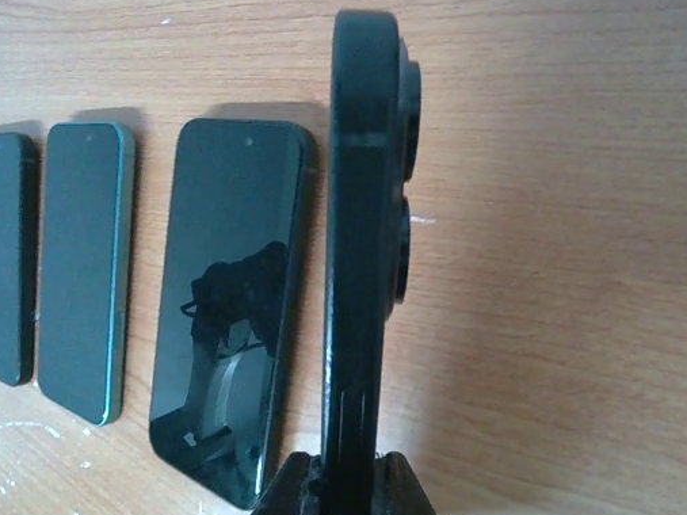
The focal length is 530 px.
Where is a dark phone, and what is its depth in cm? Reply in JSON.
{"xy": [4, 160], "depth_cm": 30.3}
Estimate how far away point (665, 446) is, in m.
0.13
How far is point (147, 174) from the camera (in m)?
0.25
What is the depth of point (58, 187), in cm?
27.2
